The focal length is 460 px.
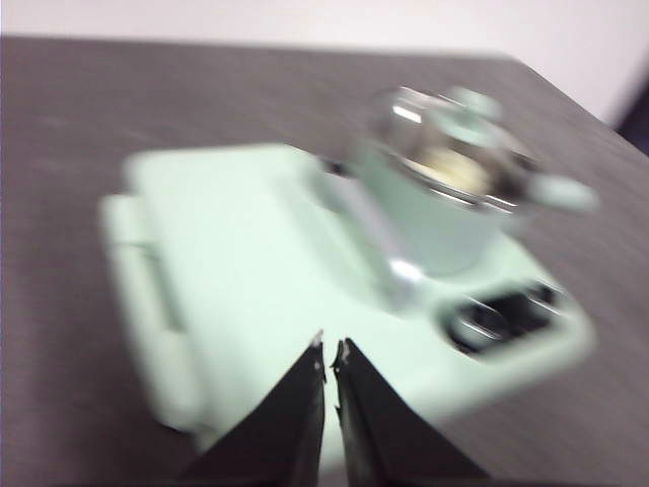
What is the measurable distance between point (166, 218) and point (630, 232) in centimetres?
63.8

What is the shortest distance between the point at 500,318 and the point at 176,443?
26.2 centimetres

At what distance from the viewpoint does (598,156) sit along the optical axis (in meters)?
0.812

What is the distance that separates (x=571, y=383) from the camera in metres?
0.440

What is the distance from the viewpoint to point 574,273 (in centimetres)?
56.4

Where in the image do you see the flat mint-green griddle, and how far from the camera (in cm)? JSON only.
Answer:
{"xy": [253, 274], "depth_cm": 31.8}

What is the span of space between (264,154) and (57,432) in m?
0.262

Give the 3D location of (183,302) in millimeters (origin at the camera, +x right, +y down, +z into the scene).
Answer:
(-95, 37, 294)

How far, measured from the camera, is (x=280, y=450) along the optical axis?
0.242 ft

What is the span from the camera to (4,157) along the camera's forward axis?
17.80 inches

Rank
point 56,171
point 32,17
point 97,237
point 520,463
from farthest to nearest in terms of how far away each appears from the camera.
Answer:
point 32,17, point 56,171, point 97,237, point 520,463

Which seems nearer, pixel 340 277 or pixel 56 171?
pixel 340 277

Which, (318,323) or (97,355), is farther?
(97,355)

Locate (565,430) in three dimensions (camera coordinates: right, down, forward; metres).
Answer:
(0.201, 0.161, 0.400)

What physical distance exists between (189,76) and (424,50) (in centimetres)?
52.0

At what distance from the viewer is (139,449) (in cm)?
30.5

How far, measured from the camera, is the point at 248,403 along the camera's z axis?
25.5 cm

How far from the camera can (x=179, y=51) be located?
681mm
